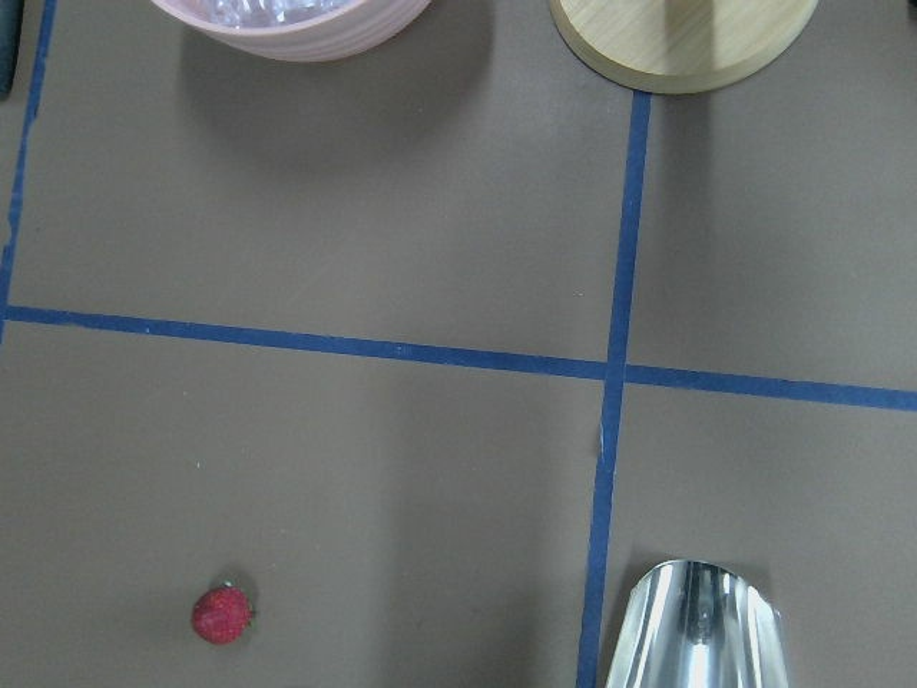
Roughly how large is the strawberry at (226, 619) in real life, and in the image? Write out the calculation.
Real span ≈ 3.1 cm
Endpoints: (202, 595), (241, 634)
Span in pixels = sqrt((241 - 202)^2 + (634 - 595)^2) = 55 px
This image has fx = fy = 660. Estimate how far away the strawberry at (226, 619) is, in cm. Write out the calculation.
Distance from the camera = focal length * real span / span in pixels = 660 * 3.1 / 55 = 37.2 cm
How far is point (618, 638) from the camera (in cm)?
34.9
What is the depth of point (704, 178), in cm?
35.9
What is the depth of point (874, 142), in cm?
34.4
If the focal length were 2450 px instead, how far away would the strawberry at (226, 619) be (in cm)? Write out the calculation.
Distance from the camera = focal length * real span / span in pixels = 2450 * 3.1 / 55 = 138.1 cm
